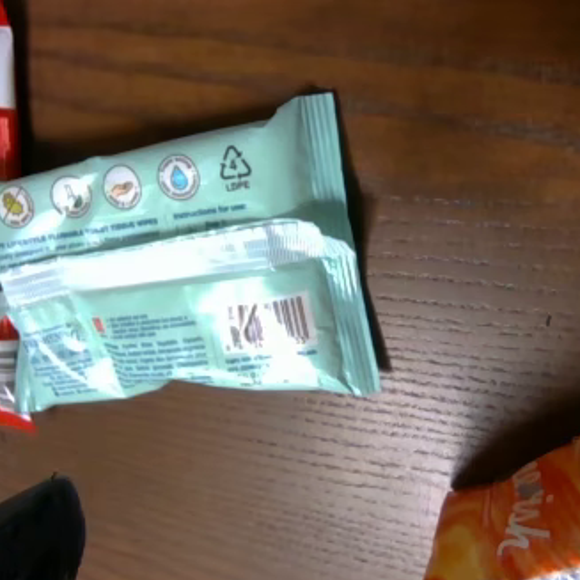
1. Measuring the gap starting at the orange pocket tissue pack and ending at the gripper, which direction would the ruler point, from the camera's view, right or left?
left
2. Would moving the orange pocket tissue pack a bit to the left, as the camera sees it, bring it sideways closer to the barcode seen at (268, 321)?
yes
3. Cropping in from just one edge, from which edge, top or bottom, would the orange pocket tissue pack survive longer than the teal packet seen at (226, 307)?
top
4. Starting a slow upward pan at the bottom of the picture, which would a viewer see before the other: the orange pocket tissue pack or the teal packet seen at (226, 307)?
the orange pocket tissue pack
